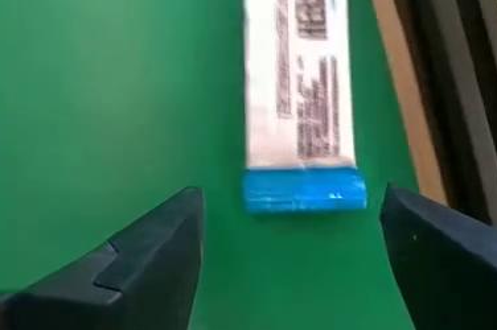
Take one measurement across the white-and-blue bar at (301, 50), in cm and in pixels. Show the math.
True size ≈ 3.0 cm
Edge pixels: (245, 52), (349, 49)
Size in the image = sqrt((349 - 245)^2 + (52 - 49)^2) = 104 px
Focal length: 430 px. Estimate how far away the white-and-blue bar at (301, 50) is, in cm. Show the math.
Distance from the camera = focal length * true size / size in the image = 430 * 3.0 / 104 = 12.4 cm
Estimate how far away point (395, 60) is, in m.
0.131
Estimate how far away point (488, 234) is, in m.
0.077
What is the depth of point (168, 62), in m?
0.128
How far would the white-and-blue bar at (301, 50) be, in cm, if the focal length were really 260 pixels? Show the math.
Distance from the camera = focal length * true size / size in the image = 260 * 3.0 / 104 = 7.5 cm
